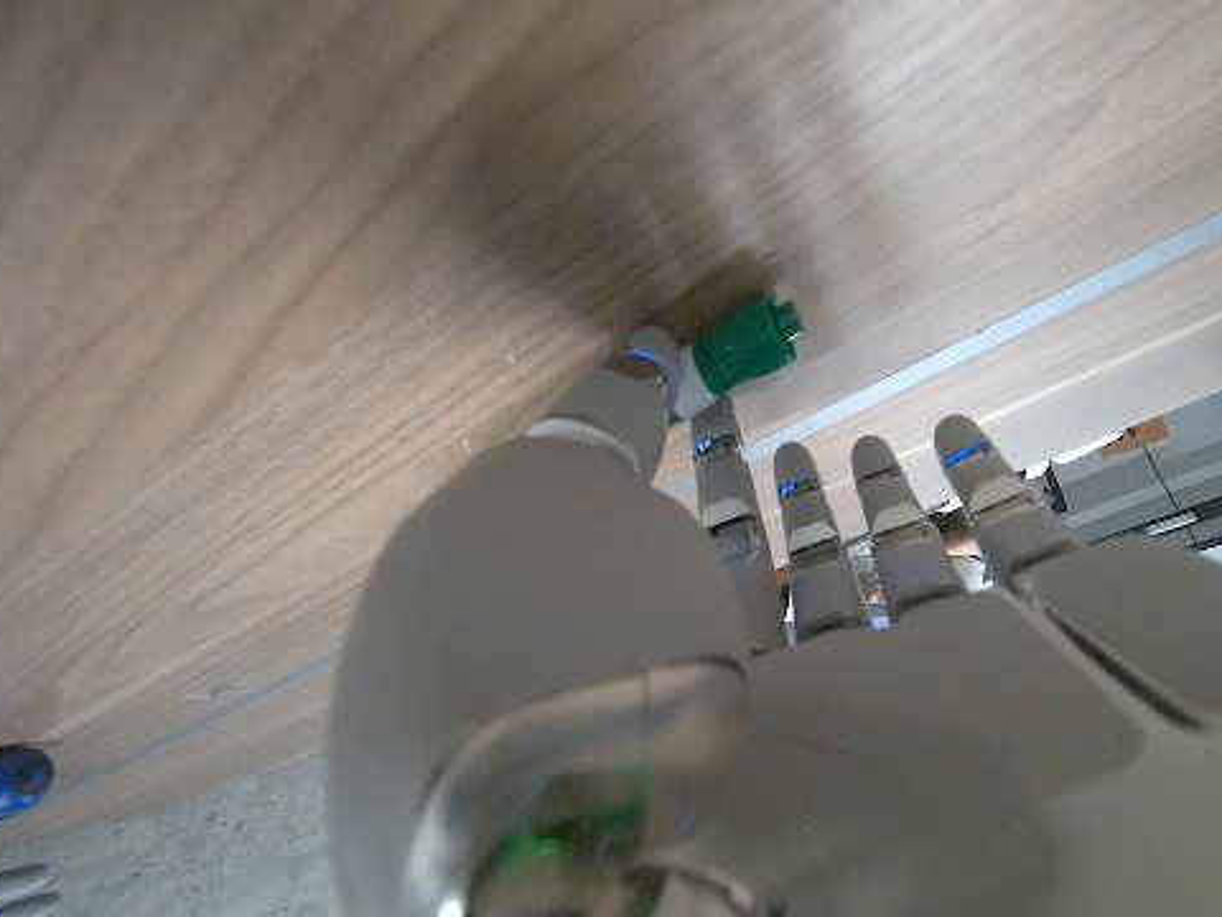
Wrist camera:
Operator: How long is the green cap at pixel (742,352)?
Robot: 1.1 in
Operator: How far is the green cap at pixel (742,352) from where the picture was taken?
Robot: 5.7 in
